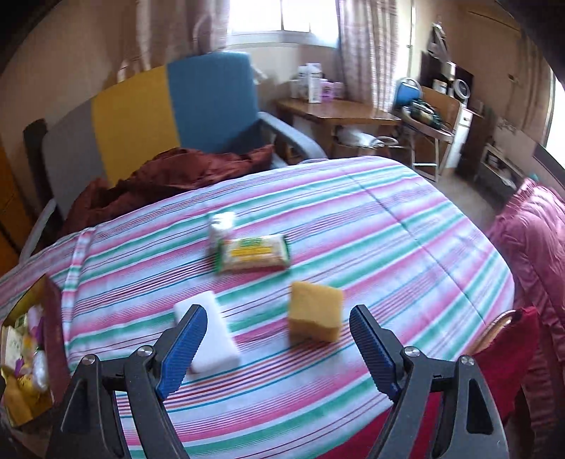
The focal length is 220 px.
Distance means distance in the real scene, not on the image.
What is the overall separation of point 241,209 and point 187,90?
2.364 ft

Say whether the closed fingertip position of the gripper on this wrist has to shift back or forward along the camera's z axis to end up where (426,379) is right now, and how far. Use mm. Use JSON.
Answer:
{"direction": "back", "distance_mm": 78}

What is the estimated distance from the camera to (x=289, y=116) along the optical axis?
1149 millimetres

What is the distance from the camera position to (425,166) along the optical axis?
1.49 m

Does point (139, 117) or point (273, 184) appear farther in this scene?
point (139, 117)

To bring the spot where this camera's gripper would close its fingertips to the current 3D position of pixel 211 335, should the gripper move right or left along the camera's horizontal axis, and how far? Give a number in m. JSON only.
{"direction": "left", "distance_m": 0.076}

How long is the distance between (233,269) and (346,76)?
142.4cm

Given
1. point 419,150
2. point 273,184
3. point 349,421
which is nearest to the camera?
point 349,421

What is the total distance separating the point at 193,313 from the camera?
103mm

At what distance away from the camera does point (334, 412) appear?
17.3cm

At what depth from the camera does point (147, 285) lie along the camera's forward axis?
293 mm

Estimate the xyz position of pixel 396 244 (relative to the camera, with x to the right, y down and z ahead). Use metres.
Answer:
(0.204, -0.004, 0.332)

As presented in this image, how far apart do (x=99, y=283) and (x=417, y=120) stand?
6.032 feet

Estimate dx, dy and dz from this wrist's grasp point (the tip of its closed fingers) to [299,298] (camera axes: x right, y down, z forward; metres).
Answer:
(0.024, 0.022, 0.111)

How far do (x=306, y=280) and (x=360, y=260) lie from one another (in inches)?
3.68

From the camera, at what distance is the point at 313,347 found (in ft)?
0.75

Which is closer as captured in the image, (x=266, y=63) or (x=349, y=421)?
(x=349, y=421)

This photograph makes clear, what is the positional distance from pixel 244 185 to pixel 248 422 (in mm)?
430

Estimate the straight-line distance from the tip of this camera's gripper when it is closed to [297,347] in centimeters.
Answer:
13.1

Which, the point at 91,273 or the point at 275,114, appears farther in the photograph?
the point at 275,114

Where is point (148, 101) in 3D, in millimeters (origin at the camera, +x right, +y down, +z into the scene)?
(-542, -612, 640)

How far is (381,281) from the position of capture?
0.942 feet

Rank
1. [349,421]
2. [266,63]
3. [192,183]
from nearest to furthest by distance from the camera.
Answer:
1. [349,421]
2. [192,183]
3. [266,63]

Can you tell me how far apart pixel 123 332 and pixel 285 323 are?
232 millimetres

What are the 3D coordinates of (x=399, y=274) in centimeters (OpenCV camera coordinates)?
(18.6, 4.3, 29.1)

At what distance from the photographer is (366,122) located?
32.23 inches

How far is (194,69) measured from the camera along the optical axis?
0.65 m
